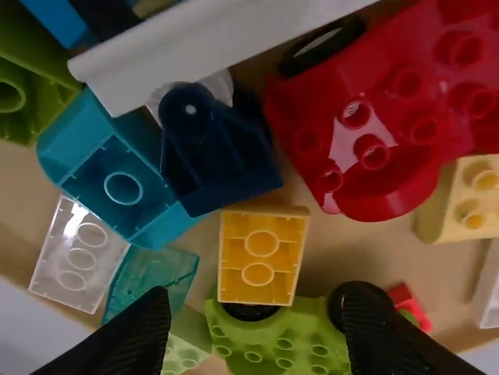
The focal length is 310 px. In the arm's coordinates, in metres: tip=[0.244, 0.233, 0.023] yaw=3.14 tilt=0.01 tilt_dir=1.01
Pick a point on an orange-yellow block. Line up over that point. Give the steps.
Orange-yellow block: pixel (261, 256)
Going straight down, the gripper lands at: (257, 247)
Error right in the image ≈ 0.001 m
Error up in the image ≈ -0.005 m
Image right, in the arm's axes = (cos(yaw), sin(yaw)) = (cos(3.14), sin(3.14)) = (-1.000, 0.002)
Image up, in the arm's axes = (-sin(yaw), cos(yaw)) = (-0.002, -1.000)
Move = error right × image right + error up × image up = 0.001 × (-1.000, 0.002) + (-0.005) × (-0.002, -1.000) = (-0.001, 0.005) m
New position = tip + move = (0.244, 0.233) + (-0.001, 0.005) = (0.243, 0.238) m
Length of the move = √((-0.001)² + 0.005²) = 0.005 m
Lined up before the move (within 0.02 m)? 0.005 < 0.02, so yes
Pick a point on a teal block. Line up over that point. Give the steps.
Teal block: pixel (118, 183)
Going straight down, the gripper lands at: (257, 247)
Error right in the image ≈ -0.047 m
Error up in the image ≈ 0.030 m
Image right, in the arm's axes = (cos(yaw), sin(yaw)) = (cos(3.14), sin(3.14)) = (-1.000, 0.002)
Image up, in the arm's axes = (-sin(yaw), cos(yaw)) = (-0.002, -1.000)
Move = error right × image right + error up × image up = -0.047 × (-1.000, 0.002) + 0.030 × (-0.002, -1.000) = (0.047, -0.030) m
New position = tip + move = (0.244, 0.233) + (0.047, -0.030) = (0.291, 0.203) m
Length of the move = √(0.047² + (-0.030)²) = 0.056 m
Lined up before the move (within 0.02 m)? 0.056 ≥ 0.02, so no
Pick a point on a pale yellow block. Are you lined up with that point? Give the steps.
Pale yellow block: pixel (468, 199)
Going straight down, the gripper lands at: (257, 247)
Error right in the image ≈ 0.076 m
Error up in the image ≈ 0.020 m
Image right, in the arm's axes = (cos(yaw), sin(yaw)) = (cos(3.14), sin(3.14)) = (-1.000, 0.002)
Image up, in the arm's axes = (-sin(yaw), cos(yaw)) = (-0.002, -1.000)
Move = error right × image right + error up × image up = 0.076 × (-1.000, 0.002) + 0.020 × (-0.002, -1.000) = (-0.076, -0.020) m
New position = tip + move = (0.244, 0.233) + (-0.076, -0.020) = (0.168, 0.213) m
Length of the move = √((-0.076)² + (-0.020)²) = 0.079 m
Lined up (within 0.02 m)? 0.079 ≥ 0.02, so no
